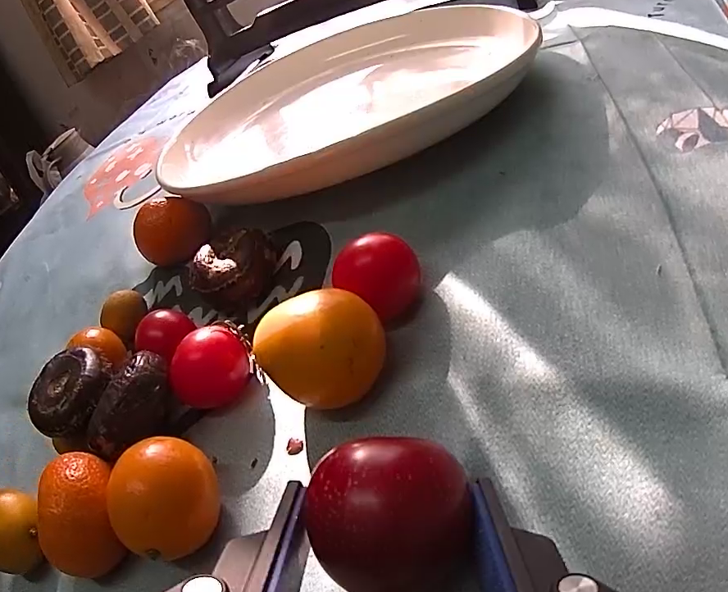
[INFO] depth to the spot at pixel (235,298): 22 centimetres
[INFO] depth to the spot at pixel (658,314): 13 centimetres
[INFO] depth to the dark red plum @ (389,516): 9 centimetres
[INFO] depth to the spot at pixel (407,557): 9 centimetres
[INFO] depth to the spot at pixel (213,249): 23 centimetres
